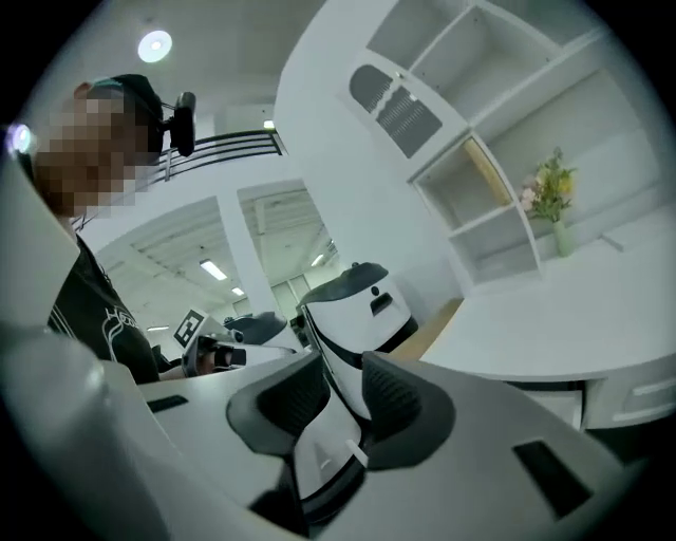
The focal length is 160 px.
Prompt: Find the distance between the point at [345, 352] and the camera. (in cm) A rough figure will do.
Response: 72

Prompt: Say the depth of the point at [227, 220]. (in cm) A rough figure will do.
Response: 104

Prompt: How far back from the lens is the point at [365, 339] in cm? A rough figure will do.
Response: 75

Prompt: In this picture, how far from the camera is the point at [290, 339] in cm? A rough figure will do.
Response: 60

